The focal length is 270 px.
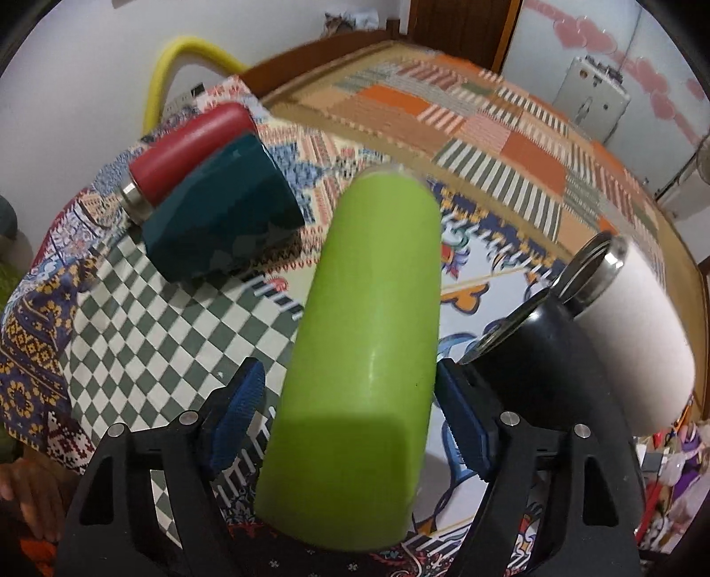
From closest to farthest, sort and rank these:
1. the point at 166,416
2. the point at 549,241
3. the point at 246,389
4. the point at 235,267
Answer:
the point at 246,389
the point at 166,416
the point at 235,267
the point at 549,241

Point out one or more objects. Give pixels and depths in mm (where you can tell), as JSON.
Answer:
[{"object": "black cup", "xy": [528, 351], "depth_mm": 92}, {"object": "white cup", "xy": [635, 329]}, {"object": "red cup", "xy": [191, 156], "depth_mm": 162}, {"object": "dark teal faceted cup", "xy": [222, 222], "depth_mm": 121}, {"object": "lime green cup", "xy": [368, 337], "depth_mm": 89}]

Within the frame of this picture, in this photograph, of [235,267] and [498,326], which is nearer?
[498,326]

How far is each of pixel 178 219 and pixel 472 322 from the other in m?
0.178

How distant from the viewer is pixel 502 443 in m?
0.063

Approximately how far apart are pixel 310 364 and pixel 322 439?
0.026 metres

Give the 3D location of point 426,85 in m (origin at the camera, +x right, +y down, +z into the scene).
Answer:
(0.234, -0.613, 0.608)

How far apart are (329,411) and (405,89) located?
80.5cm

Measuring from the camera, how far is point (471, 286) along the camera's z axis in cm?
16.8

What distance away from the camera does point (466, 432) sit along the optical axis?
0.074m

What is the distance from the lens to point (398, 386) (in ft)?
0.274

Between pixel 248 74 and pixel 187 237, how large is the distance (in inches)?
24.63

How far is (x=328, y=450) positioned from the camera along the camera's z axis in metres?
0.072

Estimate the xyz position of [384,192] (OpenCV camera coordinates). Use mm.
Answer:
(17, -46, 119)

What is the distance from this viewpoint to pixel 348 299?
9.7cm

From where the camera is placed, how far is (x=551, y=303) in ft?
0.313

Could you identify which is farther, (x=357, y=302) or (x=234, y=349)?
(x=234, y=349)

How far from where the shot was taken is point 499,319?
15.9cm
